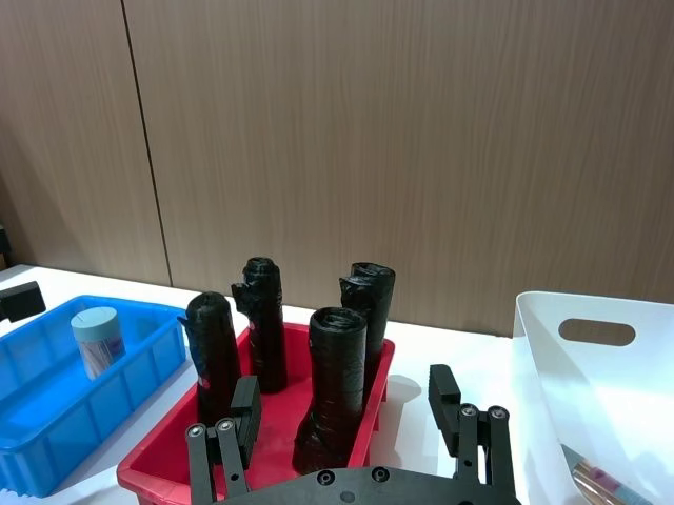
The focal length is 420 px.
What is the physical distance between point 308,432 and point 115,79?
605 millimetres

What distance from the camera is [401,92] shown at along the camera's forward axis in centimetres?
52.3

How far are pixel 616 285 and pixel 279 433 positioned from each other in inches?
17.75

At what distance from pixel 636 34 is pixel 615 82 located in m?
0.047

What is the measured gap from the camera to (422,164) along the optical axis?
0.547 m

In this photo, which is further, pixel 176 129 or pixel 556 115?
pixel 176 129

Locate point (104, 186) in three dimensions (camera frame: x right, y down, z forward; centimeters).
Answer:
(-40.6, -11.7, 72.5)

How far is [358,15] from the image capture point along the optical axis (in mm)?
508

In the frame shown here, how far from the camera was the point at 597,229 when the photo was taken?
506 mm

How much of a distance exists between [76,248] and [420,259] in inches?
25.95

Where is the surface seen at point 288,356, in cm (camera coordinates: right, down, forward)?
(-5.9, 12.7, 50.9)

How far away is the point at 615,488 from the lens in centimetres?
31.7

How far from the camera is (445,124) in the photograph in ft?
1.707

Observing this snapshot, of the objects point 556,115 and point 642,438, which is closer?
point 642,438

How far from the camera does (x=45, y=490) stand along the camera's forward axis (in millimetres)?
360

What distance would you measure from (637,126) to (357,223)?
0.352 meters

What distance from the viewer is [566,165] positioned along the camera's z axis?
1.618 feet

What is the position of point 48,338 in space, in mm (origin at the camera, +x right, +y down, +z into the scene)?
(-367, 109, 526)

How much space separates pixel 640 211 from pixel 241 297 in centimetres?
47.2

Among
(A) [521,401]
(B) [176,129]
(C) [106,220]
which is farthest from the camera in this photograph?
(C) [106,220]

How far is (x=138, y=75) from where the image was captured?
628mm

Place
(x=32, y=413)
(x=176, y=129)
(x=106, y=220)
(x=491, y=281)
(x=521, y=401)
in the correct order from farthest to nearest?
(x=106, y=220)
(x=176, y=129)
(x=491, y=281)
(x=32, y=413)
(x=521, y=401)

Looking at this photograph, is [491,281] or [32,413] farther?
[491,281]
